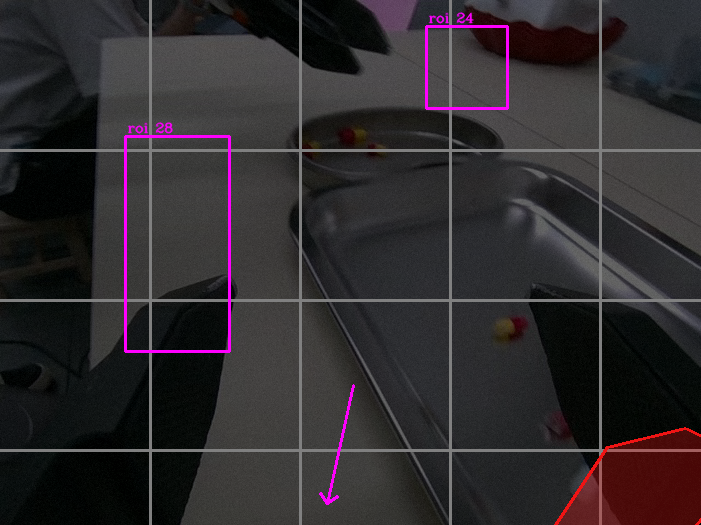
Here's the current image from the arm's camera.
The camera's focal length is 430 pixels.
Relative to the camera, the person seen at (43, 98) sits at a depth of 35.1 inches.
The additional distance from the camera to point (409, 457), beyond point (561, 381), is 2.2 inches.
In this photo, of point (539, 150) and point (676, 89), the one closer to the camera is point (539, 150).
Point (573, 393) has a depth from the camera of 3.3 inches.
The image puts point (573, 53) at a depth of 23.9 inches.
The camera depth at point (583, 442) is 3.1 inches.
